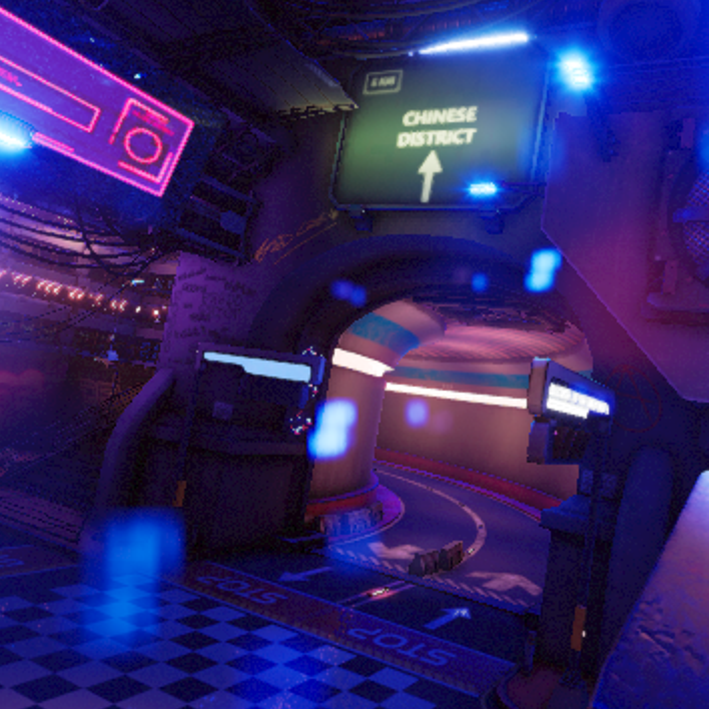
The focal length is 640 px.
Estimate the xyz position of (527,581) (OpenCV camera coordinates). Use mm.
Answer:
(7302, 9390, 25971)

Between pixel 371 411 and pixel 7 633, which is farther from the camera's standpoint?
pixel 371 411

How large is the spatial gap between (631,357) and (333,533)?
16.9 m

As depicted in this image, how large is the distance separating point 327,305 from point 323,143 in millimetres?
6363

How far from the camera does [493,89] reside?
20.2 m

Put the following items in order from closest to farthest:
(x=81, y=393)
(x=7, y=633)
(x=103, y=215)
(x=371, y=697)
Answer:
1. (x=371, y=697)
2. (x=7, y=633)
3. (x=103, y=215)
4. (x=81, y=393)

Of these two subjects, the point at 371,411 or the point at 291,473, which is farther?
the point at 371,411

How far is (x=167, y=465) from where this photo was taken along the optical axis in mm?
25988

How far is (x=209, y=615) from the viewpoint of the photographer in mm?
18276

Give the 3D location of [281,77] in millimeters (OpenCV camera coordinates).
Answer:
(-2139, -8754, 20534)

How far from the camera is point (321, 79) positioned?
19.9 metres

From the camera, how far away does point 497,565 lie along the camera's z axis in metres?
28.2

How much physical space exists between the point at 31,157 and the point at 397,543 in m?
21.1

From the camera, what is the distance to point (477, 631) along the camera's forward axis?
19235mm

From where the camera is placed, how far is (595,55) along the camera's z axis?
1877 centimetres

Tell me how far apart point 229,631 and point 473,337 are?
32.5m

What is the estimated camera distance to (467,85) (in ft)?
68.1

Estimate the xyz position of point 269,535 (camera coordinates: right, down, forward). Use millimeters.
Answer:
(-3147, 7184, 26594)

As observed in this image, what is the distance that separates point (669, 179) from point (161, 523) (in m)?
21.6

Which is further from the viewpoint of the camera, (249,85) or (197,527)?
(197,527)

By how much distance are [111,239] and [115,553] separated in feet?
98.1

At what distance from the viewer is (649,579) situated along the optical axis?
0.94m

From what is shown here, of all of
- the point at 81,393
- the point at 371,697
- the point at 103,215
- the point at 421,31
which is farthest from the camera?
the point at 81,393
